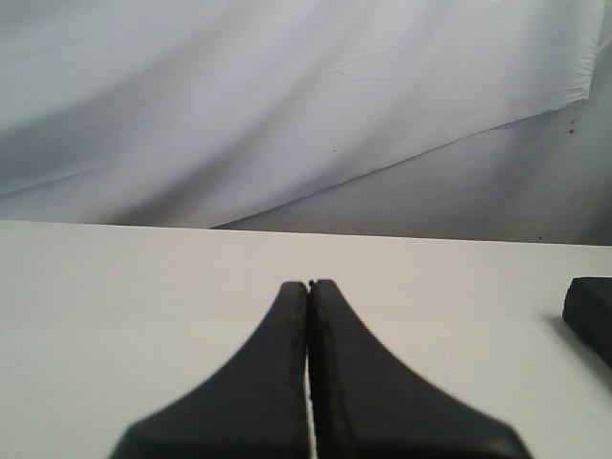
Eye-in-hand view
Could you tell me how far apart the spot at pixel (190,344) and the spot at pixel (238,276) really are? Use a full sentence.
Measured point to point, the spot at pixel (190,344) and the spot at pixel (238,276) are 139 mm apart.

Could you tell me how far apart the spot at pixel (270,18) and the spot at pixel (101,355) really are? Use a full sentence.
Measured point to point, the spot at pixel (270,18) and the spot at pixel (101,355) are 562 mm apart.

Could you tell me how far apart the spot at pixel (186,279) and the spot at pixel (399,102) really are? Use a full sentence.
Measured point to point, the spot at pixel (186,279) and the spot at pixel (399,102) are 521 mm apart.

